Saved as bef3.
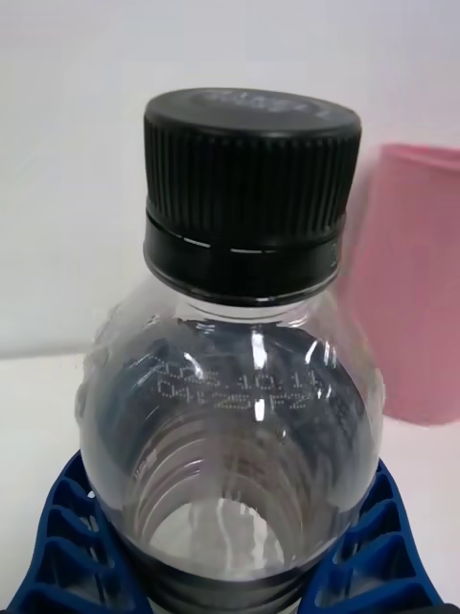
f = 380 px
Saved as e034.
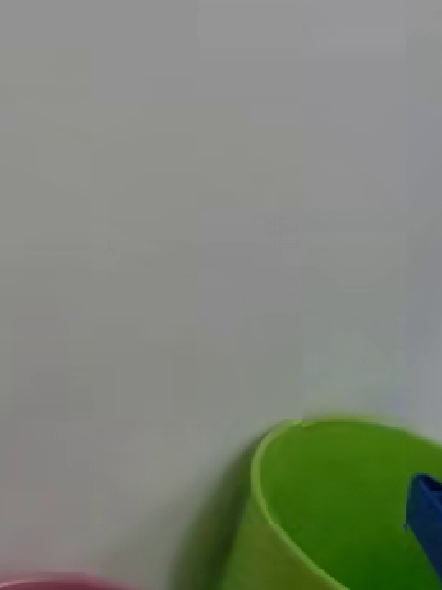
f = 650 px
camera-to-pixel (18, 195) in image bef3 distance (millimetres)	315
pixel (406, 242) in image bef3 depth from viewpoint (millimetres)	287
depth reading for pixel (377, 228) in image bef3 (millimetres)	311
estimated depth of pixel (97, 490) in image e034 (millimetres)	291
